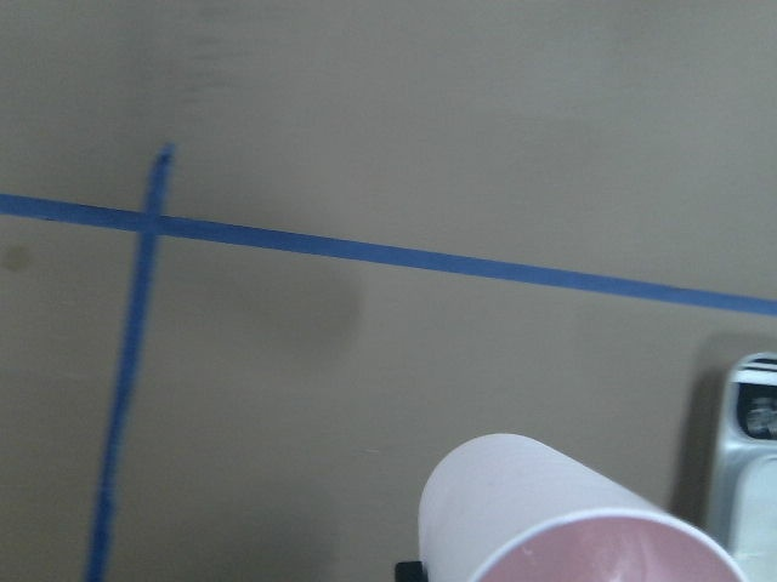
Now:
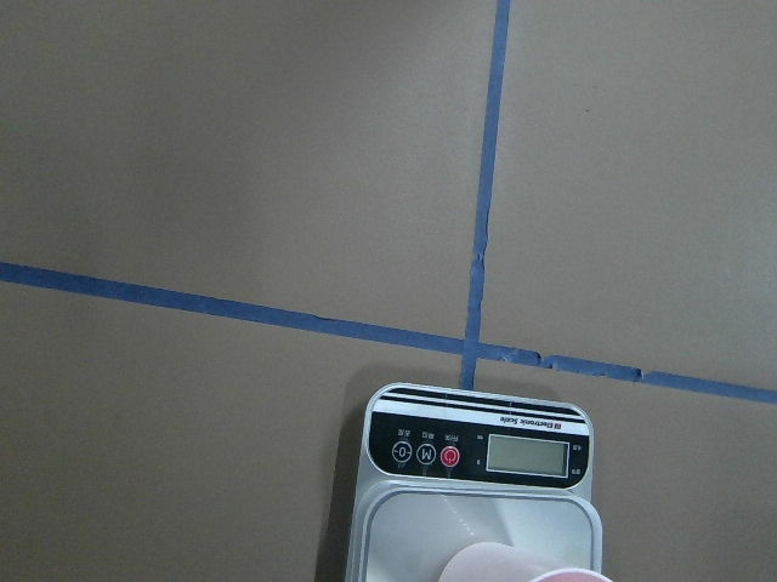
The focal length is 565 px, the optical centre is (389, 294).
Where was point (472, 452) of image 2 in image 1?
out of view
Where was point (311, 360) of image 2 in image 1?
[667, 330]
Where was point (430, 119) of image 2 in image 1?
out of view
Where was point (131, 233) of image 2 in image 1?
[508, 209]
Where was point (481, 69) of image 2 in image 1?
out of view
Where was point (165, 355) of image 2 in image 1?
[543, 329]
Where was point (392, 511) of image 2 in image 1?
[764, 475]
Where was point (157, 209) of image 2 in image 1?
[530, 184]
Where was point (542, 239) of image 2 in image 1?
out of view
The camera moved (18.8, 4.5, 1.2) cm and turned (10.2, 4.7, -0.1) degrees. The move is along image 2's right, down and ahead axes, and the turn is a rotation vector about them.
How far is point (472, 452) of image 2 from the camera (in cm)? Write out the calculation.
In image 1: out of view, so can't triangulate
Depth by eye ≈ 33.4 cm
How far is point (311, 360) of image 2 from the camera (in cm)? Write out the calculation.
In image 1: (667, 330)
Lens distortion: small
With the camera's turn undone = (667, 330) rotated by (-10.2, -4.7, 0.1) degrees = (618, 431)
Disparity in x = 618 - 311 = 307 px
Pixels from centre = 618 - 389 = 229 px
Depth = (focal length * move right - pixels from centre * move ahead) / disparity = (565 * 18.8 - 229 * 1.2) / 307 = (10622 - 274.8) / 307 = 10347.2 / 307 = 33.7 cm
